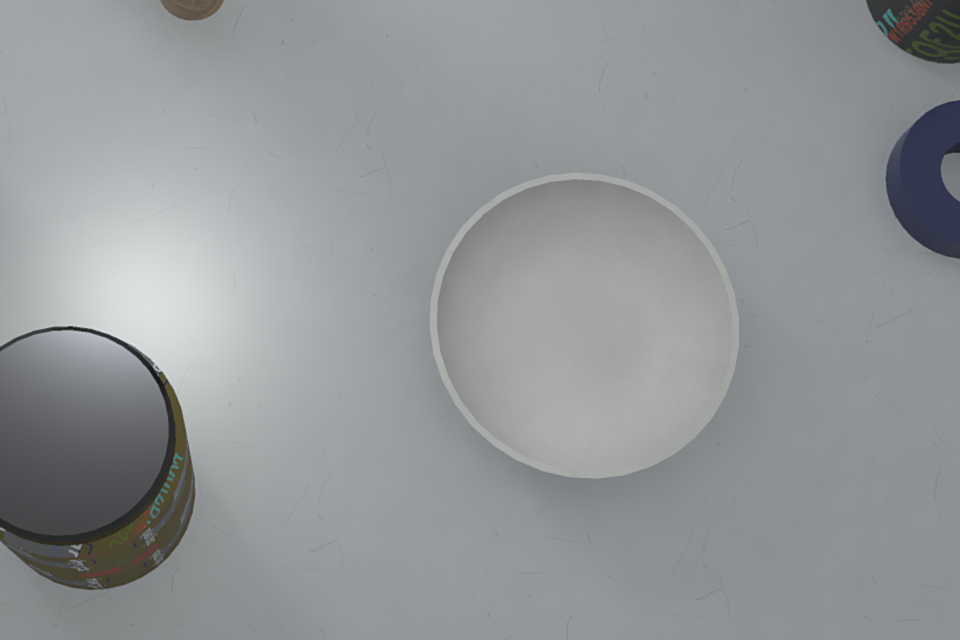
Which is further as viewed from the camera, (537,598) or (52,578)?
(537,598)

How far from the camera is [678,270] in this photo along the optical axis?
0.807 metres

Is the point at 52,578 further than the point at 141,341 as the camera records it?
No

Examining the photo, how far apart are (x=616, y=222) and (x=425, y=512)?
0.153 meters

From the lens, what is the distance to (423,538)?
0.779 meters

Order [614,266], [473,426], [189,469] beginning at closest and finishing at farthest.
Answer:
1. [189,469]
2. [473,426]
3. [614,266]

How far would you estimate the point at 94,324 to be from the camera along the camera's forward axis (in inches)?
30.85

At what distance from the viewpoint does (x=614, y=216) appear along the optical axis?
80.8cm

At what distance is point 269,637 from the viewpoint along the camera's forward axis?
76.2cm

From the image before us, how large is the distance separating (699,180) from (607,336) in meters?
0.088

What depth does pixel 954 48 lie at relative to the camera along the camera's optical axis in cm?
83.9

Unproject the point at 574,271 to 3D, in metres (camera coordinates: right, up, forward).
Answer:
(0.042, 0.022, 0.811)

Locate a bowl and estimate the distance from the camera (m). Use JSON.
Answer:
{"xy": [584, 325], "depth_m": 0.806}

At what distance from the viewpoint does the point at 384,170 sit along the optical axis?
81.6 cm

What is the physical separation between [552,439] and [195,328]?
161 millimetres

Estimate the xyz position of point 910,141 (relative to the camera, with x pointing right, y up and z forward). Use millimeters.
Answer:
(196, 81, 830)

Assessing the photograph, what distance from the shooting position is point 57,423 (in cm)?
62.4

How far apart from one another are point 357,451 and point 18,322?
15.5 centimetres
